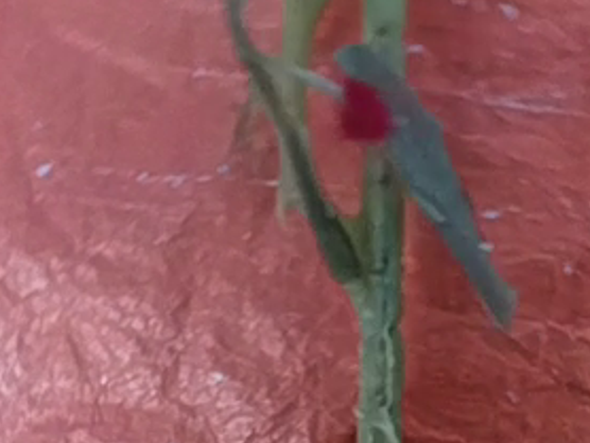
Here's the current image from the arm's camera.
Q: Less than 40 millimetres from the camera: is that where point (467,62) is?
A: no
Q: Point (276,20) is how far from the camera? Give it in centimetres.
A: 9.1 centimetres from the camera.
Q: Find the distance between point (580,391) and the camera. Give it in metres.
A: Its depth is about 0.091 metres.
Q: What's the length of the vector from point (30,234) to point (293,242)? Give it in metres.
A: Close to 0.039 metres.
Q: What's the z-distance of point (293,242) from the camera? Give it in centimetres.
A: Roughly 9.5 centimetres from the viewpoint.
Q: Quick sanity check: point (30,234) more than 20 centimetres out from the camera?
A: no
